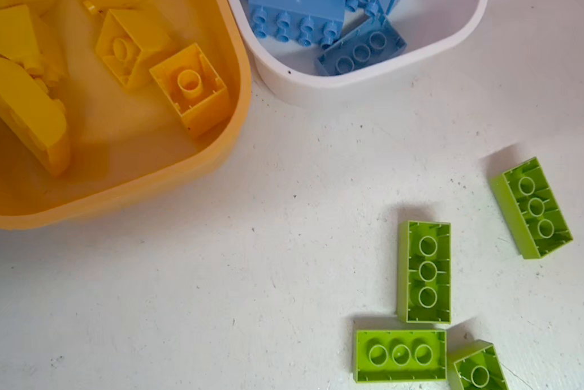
### Cropping in from just one edge, from which edge, top or bottom, would the lime green lego seen at column 475, row 378 survive longer than the green brick seen at column 524, row 198?
Top.

### Bucketing x into two bins where bin 0 is the right half, which does the green brick seen at column 524, row 198 fall in, column 0 or column 1?
Column 0.

